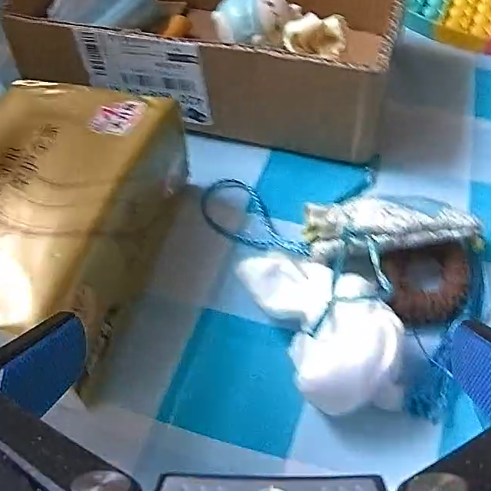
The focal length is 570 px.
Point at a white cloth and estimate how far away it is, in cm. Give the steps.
Position in the image: (348, 367)
Endpoints: (289, 352), (382, 302)
Apparent size = √((382 − 289)² + (352 − 302)²) = 106 px
Actual size ≈ 3.8 cm
Depth = focal length × actual size / apparent size = 570 × 3.8 / 106 = 20.4 cm
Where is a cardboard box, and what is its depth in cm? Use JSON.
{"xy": [271, 97], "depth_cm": 28.5}
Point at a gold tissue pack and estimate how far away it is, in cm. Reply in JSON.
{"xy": [50, 211], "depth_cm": 20.6}
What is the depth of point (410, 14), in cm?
39.9
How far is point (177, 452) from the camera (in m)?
0.202
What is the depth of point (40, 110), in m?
0.249
